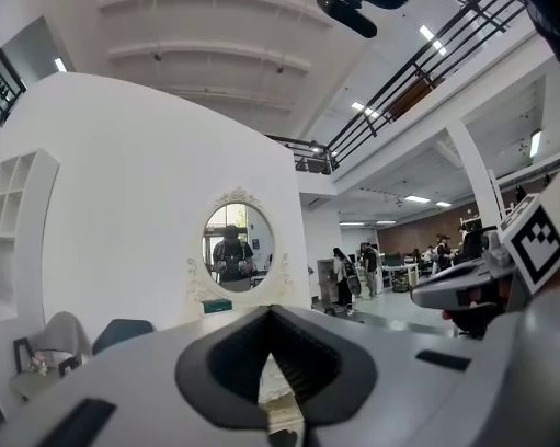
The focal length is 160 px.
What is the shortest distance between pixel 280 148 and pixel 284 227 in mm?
671

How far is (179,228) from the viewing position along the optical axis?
2.824 ft

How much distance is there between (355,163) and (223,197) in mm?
2707

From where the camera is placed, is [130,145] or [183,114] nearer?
[130,145]

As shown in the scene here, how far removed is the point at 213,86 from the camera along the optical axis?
3.550m

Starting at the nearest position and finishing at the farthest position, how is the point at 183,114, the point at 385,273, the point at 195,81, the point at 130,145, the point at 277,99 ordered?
the point at 130,145 → the point at 183,114 → the point at 195,81 → the point at 277,99 → the point at 385,273

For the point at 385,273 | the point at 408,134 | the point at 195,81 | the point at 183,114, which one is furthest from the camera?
the point at 385,273

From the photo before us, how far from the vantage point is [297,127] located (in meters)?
4.645

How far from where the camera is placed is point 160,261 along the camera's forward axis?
78.7 cm

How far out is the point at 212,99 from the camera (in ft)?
12.536

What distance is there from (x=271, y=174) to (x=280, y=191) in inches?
5.52

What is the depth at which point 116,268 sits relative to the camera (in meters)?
0.681

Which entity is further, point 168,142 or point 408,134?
point 408,134

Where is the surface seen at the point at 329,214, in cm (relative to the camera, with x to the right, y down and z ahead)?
(141.8, -27.0, 467.6)

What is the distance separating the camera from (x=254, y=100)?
13.557 feet

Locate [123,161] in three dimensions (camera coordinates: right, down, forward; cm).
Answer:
(-103.4, -42.6, 79.9)

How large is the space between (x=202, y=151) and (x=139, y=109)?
720 millimetres

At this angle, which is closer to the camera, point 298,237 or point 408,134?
point 298,237

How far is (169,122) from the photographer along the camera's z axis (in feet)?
3.197

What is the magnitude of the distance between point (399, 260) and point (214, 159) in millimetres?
5821

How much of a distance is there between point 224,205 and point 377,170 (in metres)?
2.584

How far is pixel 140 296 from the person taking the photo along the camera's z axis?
70.6 centimetres

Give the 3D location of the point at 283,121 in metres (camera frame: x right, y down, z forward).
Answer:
(0.148, -3.448, 5.075)
